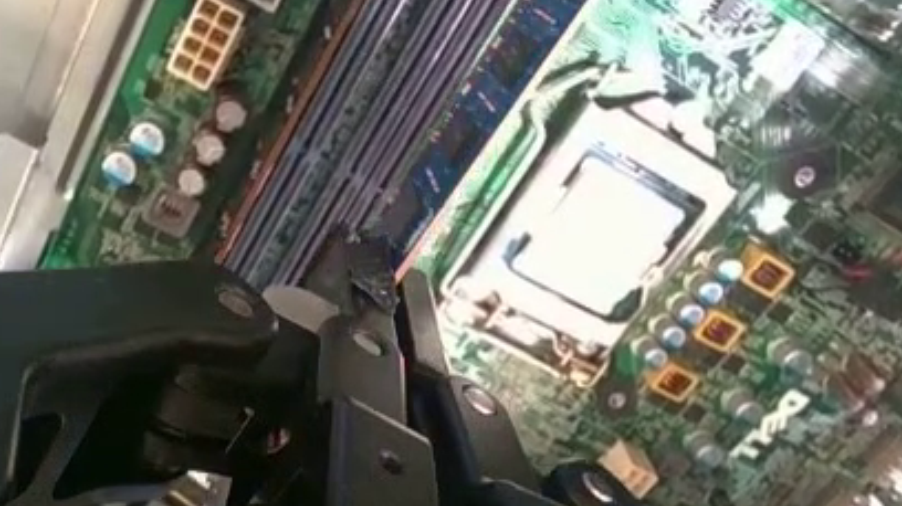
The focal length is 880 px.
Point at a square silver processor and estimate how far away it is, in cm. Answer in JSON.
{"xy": [611, 208], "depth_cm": 21.3}
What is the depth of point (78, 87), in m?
0.210
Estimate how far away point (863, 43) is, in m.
0.200
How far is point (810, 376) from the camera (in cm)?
24.4
